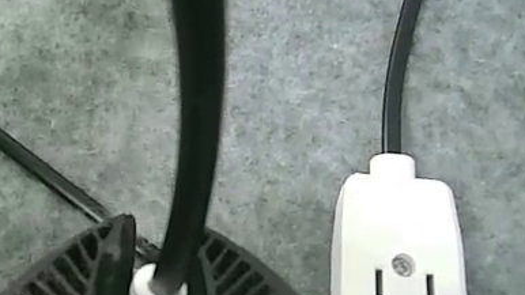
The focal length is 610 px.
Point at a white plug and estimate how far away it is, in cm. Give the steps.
Position in the image: (397, 278)
Edges: (332, 275), (462, 264)
Size in pixels = √((462 - 332)² + (275 - 264)²) = 130 px
True size ≈ 3.1 cm
Depth = focal length × true size / size in pixels = 610 × 3.1 / 130 = 14.5 cm
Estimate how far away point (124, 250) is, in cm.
11.8
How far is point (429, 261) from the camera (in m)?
0.150
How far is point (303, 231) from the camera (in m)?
0.176
